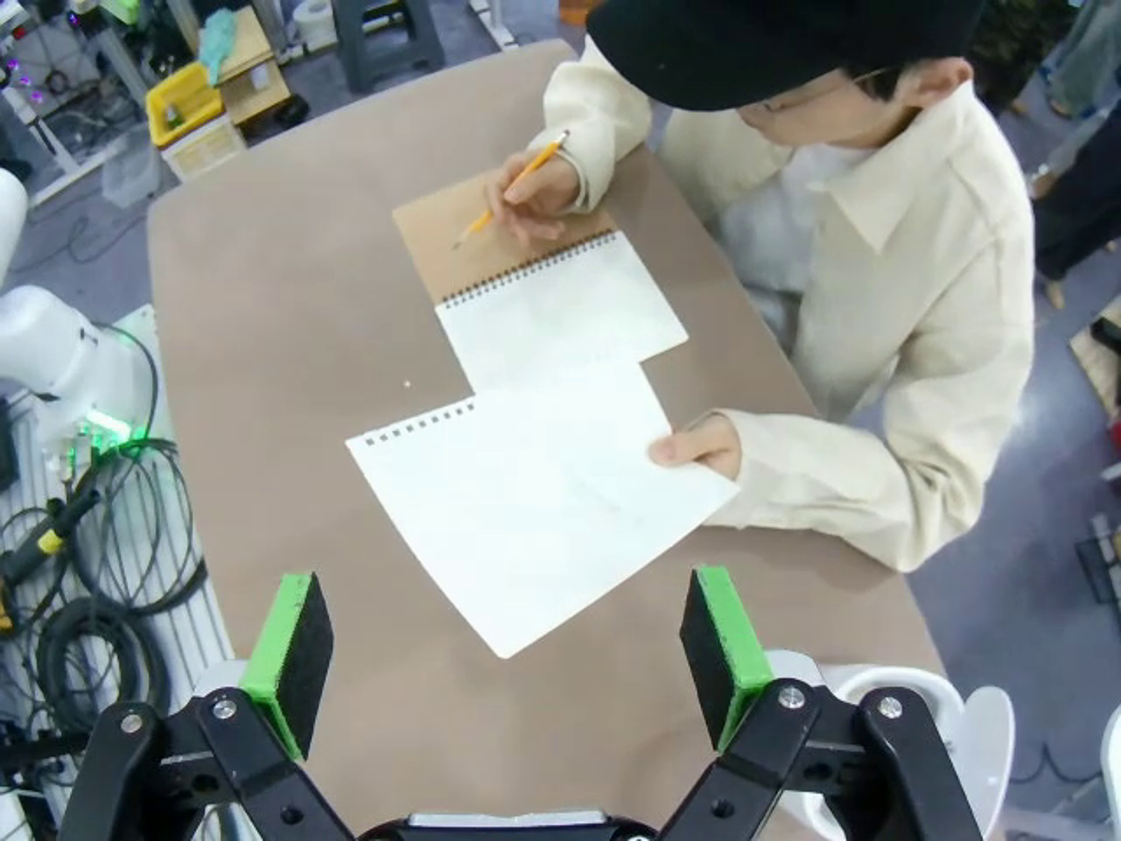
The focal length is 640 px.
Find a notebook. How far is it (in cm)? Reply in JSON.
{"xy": [522, 494], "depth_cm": 55.6}
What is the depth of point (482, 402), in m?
0.58
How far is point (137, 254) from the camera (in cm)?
179.4
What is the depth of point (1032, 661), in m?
1.32
